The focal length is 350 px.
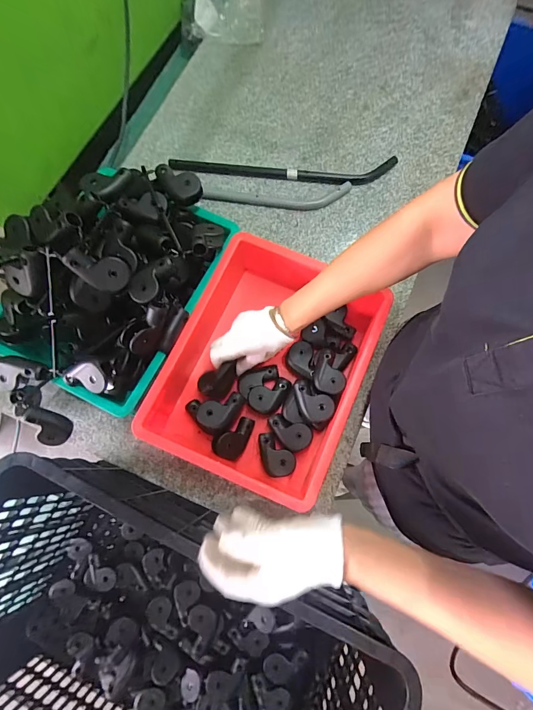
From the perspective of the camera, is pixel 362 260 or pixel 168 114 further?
pixel 168 114

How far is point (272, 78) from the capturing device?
2.433 ft

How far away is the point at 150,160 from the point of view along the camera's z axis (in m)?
0.701

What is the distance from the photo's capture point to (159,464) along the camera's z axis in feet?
1.804

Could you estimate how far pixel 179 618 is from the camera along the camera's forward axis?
563 mm

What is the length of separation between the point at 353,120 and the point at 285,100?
0.469ft

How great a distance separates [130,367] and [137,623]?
42.2cm

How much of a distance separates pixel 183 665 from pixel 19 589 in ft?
0.925

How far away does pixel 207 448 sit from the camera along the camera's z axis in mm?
540

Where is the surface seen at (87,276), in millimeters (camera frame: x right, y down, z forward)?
(-213, -92, 444)

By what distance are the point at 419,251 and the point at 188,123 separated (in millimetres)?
584

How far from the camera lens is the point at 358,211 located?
2.138 feet

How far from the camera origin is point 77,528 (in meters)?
0.646

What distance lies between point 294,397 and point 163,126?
60.1 centimetres

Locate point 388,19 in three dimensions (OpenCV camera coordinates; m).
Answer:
(0.255, -0.690, 0.748)

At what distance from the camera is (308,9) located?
2.560 ft

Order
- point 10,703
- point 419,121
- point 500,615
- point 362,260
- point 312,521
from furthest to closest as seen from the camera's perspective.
point 419,121, point 10,703, point 362,260, point 312,521, point 500,615

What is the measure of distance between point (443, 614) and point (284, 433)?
11.80 inches

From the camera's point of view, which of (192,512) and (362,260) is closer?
(362,260)

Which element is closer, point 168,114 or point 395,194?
point 395,194

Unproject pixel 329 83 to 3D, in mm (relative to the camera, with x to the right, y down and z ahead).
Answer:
(130, -542, 729)

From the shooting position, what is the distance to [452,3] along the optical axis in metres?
0.748

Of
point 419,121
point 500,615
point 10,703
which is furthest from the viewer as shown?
point 419,121
